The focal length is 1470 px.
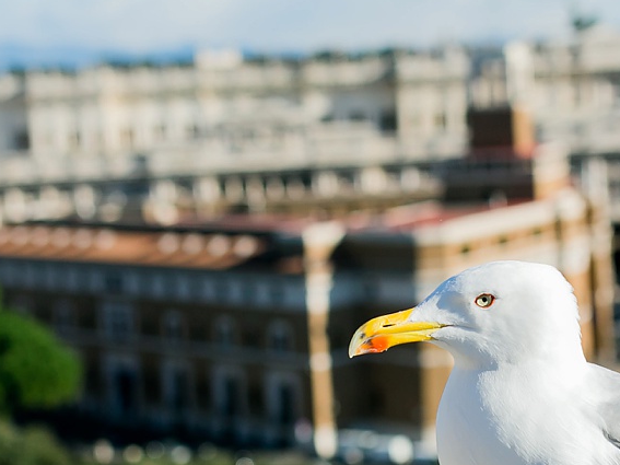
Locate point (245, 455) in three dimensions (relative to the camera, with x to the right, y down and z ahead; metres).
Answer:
(-1.34, 4.63, 30.44)

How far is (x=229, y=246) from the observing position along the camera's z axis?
32484 mm

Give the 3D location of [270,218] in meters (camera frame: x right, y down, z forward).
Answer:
(-1.02, -0.36, 38.68)

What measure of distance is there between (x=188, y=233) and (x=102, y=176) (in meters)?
20.6

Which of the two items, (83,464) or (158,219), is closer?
(83,464)

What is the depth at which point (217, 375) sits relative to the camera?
32.3 meters

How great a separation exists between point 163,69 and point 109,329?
35.9m

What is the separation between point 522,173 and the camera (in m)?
41.0

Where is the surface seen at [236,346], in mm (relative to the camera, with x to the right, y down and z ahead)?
(-1568, 2451, 31677)

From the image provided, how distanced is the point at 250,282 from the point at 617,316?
17.1m

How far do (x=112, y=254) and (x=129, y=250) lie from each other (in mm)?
431

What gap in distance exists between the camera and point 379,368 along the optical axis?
3039cm

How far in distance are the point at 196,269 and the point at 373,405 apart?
4955 millimetres

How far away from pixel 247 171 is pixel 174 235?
19547 mm

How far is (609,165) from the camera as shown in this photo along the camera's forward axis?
52779 mm

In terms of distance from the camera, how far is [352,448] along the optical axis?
28.6 metres

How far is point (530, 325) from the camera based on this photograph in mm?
2736

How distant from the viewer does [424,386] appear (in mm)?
28896

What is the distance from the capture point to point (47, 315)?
120 feet
